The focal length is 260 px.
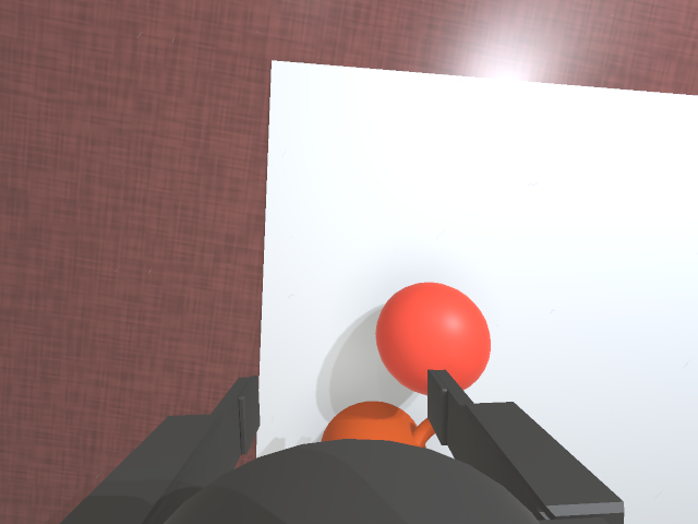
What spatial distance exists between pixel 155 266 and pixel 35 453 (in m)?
0.173

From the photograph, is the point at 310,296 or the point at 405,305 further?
the point at 310,296

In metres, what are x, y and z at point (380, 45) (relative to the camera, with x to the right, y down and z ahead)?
(0.022, -0.151, 0.180)

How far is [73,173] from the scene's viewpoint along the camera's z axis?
18.2cm

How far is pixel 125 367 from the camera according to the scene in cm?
19.3

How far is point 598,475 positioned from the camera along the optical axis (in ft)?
0.678

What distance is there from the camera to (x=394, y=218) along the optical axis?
18.7 cm

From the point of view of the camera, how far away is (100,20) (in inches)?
6.88

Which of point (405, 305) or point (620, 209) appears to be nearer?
point (405, 305)

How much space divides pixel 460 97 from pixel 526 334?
0.180 meters

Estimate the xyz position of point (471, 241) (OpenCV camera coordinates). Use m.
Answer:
(0.090, -0.015, 0.190)

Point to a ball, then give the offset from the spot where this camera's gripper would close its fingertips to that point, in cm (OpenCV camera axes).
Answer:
[432,335], offset (4.4, -1.7, 2.6)

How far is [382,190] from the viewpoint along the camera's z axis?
186 millimetres

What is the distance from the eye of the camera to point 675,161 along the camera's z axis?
18.9 cm

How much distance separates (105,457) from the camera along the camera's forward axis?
19.8cm

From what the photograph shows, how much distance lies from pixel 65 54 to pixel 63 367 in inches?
8.72

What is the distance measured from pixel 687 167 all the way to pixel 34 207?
47.3cm
